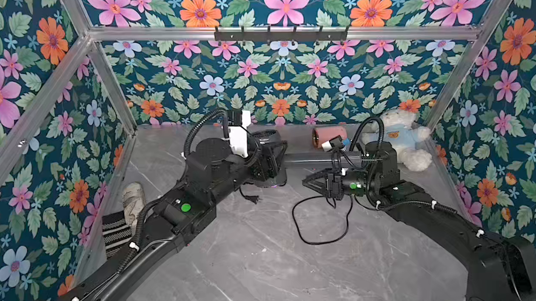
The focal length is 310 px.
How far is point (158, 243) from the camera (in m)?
0.467
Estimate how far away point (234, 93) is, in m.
1.157
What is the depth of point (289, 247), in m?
0.920
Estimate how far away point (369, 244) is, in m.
0.924
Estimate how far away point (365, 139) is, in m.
1.138
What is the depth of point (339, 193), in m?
0.725
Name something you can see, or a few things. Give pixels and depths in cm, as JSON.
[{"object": "rolled beige cloth bundle", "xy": [133, 195], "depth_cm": 99.1}, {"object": "black white striped sock", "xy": [110, 227], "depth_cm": 95.0}, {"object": "black hook rail", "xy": [269, 35], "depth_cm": 93.4}]
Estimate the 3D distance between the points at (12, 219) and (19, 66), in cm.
35.3
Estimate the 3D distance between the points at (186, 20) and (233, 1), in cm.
15.4
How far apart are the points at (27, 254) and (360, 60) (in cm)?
109.0
